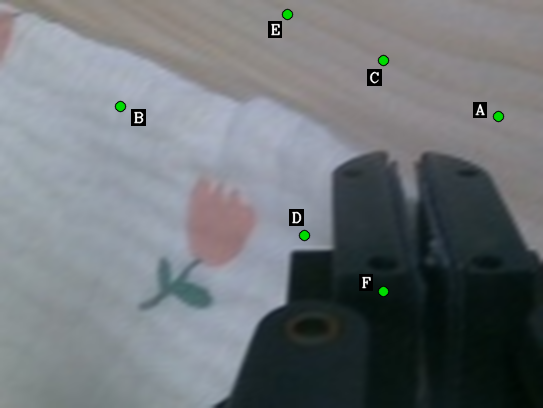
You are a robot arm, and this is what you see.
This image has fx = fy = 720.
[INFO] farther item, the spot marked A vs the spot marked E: The spot marked E.
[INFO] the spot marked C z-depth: 15.6 centimeters.
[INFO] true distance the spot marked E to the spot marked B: 4.5 centimeters.
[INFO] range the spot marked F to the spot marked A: 7.7 centimeters.
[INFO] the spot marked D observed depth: 12.5 centimeters.
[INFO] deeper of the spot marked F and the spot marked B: The spot marked B.
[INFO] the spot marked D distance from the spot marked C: 5.2 centimeters.
